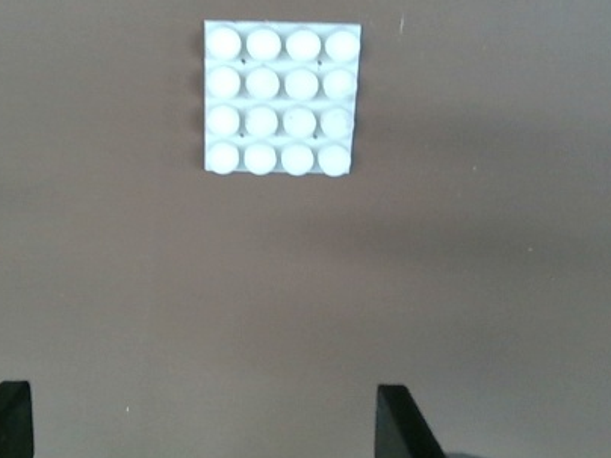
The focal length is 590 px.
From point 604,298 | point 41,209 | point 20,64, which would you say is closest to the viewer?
point 20,64

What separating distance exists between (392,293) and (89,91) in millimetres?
332

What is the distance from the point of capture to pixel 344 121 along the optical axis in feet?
1.609

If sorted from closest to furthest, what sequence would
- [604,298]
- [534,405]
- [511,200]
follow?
[511,200] < [604,298] < [534,405]

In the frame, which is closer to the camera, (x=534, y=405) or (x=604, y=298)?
(x=604, y=298)

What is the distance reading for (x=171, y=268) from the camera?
542 millimetres

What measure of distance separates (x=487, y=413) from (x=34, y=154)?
514 millimetres

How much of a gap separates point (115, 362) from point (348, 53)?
0.368m

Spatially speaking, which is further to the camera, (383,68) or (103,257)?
(103,257)

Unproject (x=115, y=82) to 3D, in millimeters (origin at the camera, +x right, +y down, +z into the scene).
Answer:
(-159, -123, 471)

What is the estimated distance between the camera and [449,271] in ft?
1.866

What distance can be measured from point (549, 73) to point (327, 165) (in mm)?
202

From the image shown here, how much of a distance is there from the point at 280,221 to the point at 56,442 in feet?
1.112

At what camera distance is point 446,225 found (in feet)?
1.808

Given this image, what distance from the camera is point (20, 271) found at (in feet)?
1.733

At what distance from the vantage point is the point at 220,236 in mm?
534

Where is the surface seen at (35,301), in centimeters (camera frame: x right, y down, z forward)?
(-25.8, 7.0, 54.2)

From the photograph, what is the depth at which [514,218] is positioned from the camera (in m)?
0.554

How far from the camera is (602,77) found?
0.509 m

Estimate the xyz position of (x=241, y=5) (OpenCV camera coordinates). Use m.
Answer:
(-0.052, -0.181, 0.457)

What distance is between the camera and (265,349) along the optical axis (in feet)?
1.917

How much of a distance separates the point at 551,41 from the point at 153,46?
329 millimetres

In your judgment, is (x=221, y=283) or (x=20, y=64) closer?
(x=20, y=64)
